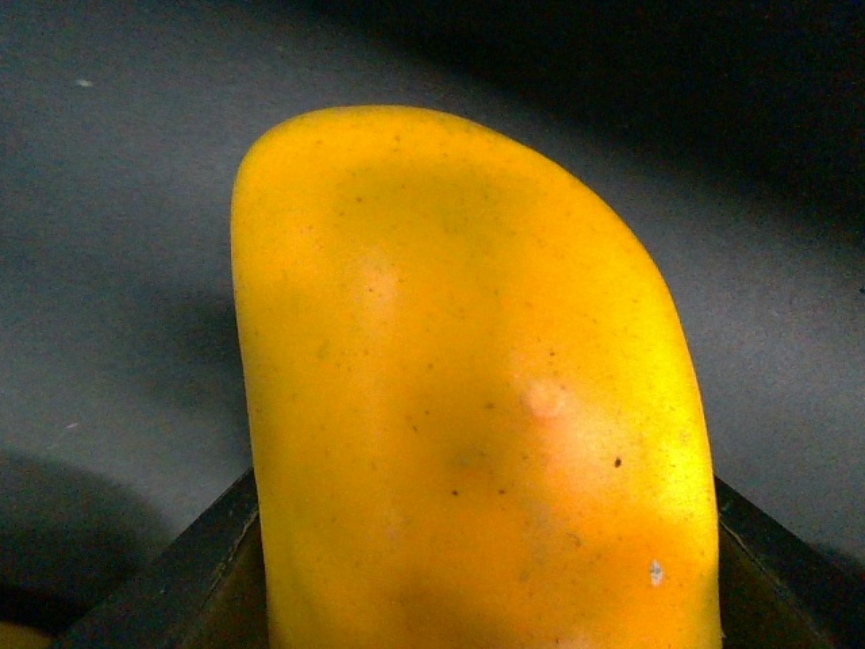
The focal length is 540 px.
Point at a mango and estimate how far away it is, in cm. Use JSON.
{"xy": [460, 407], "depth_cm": 6.1}
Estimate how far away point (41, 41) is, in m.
0.112
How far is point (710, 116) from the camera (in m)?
0.130
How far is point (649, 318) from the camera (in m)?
0.068
